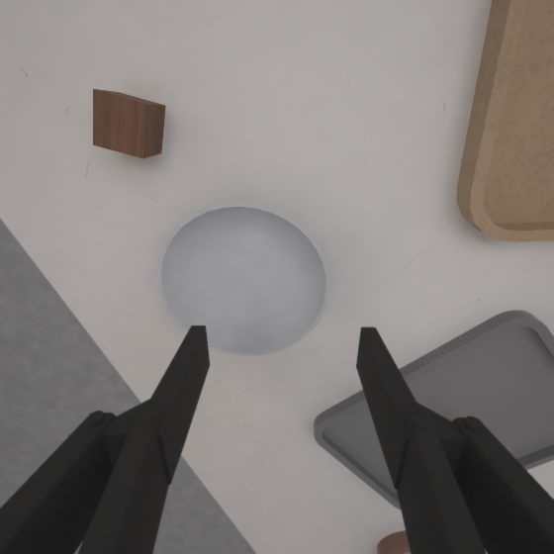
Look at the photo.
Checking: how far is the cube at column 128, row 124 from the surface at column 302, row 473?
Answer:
around 37.7 centimeters
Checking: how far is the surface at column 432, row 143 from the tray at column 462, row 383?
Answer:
around 21.1 centimeters
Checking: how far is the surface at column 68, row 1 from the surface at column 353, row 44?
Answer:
around 16.3 centimeters
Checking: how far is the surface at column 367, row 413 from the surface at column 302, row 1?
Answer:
around 32.3 centimeters
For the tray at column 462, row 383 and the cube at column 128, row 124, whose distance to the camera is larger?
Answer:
the tray
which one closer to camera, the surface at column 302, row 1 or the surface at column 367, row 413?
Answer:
the surface at column 302, row 1
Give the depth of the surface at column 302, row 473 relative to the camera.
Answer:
around 36.4 centimeters
